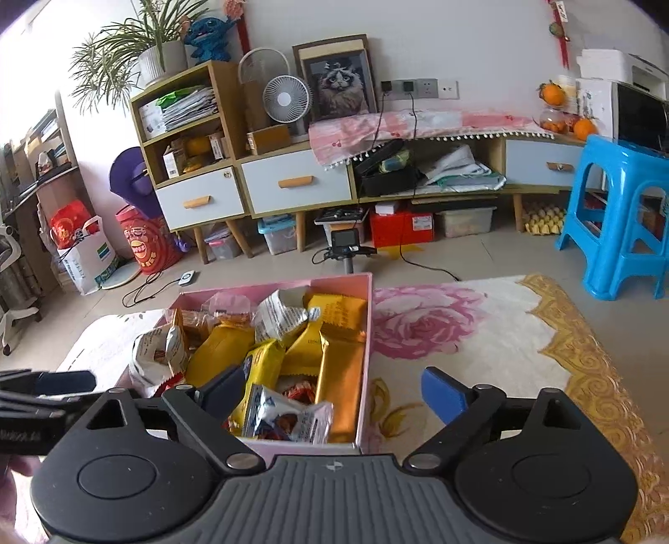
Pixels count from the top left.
<question>What's the z-distance of the spot at pixel (455, 396) from the camera in inches? Return JSON.</question>
<answer>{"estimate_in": 4.1}</answer>
<question>Tell me by how much the spot at pixel (264, 68) is farther from the camera than the spot at pixel (444, 322). I need it in inches. Return JSON.</question>
<answer>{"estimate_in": 24.9}</answer>
<question>how far away is the spot at pixel (532, 171) from the camera in this shot
I need it in inches. Return JSON.</question>
<answer>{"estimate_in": 34.5}</answer>
<question>What is the depth value of the spot at pixel (137, 177) in inches? Return JSON.</question>
<answer>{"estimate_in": 41.3}</answer>
<question>How far apart are the spot at pixel (532, 171) and the spot at pixel (399, 88) in real space, point to point in inches? Return JSON.</question>
<answer>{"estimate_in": 23.1}</answer>
<question>Does the spot at pixel (399, 88) sit beyond the 70 inches mark from the camera? Return JSON.</question>
<answer>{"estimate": false}</answer>
<question>The spot at pixel (444, 322) to the spot at pixel (264, 68), how far in inches? Return JSON.</question>
<answer>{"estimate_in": 46.3}</answer>
<question>What's the depth to the spot at pixel (100, 174) in inches? Return JSON.</question>
<answer>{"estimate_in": 49.7}</answer>
